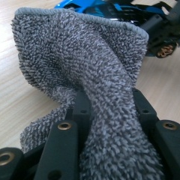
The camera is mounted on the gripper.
| viewer distance to the bunched cloth at 91,67 | 0.089 m |
| the car at 113,9 distance from viewpoint | 0.158 m |
| pixel 175,142 distance to camera | 0.060 m |
| direct distance the bunched cloth at 91,67–the car at 113,9 | 0.099 m |
